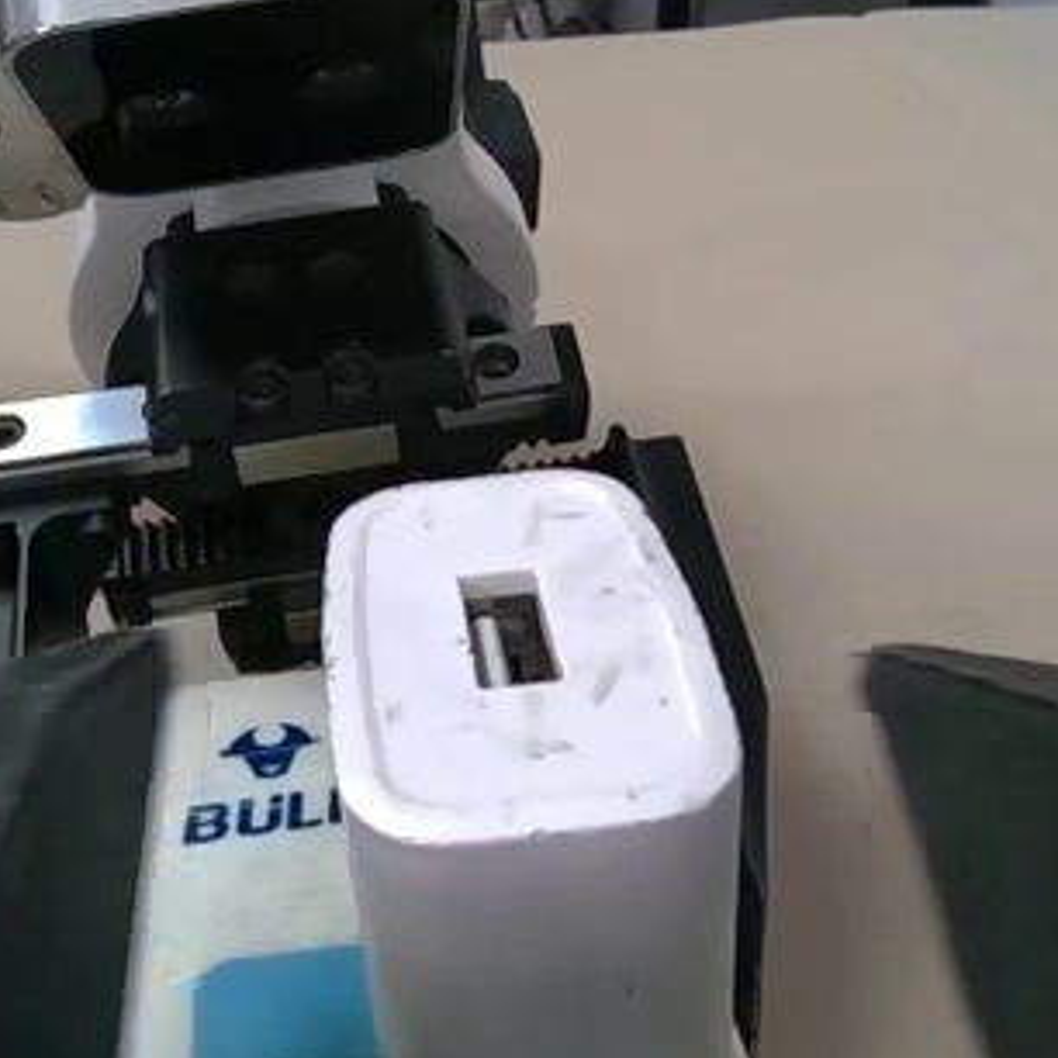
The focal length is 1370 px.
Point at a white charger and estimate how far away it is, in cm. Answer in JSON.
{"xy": [534, 720], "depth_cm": 9.1}
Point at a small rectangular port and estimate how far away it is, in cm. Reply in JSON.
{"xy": [509, 634], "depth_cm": 10.1}
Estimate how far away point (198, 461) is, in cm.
16.5
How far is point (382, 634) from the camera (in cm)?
9.9
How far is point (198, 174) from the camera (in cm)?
15.5
